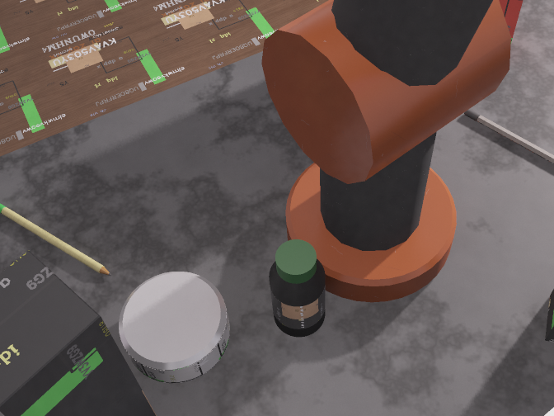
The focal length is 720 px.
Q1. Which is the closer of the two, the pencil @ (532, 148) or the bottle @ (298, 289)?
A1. The bottle

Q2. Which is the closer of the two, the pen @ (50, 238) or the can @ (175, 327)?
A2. The can

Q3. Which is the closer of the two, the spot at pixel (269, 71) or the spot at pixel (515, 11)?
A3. The spot at pixel (269, 71)

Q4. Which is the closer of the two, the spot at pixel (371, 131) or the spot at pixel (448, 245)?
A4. The spot at pixel (371, 131)

